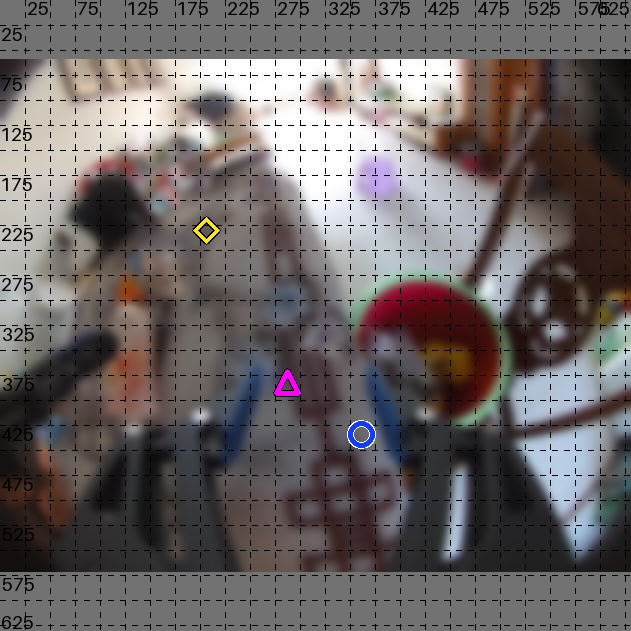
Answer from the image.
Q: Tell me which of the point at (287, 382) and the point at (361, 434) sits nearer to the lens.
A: The point at (361, 434)
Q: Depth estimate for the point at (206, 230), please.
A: 445 mm
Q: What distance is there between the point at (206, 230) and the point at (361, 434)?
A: 452 mm
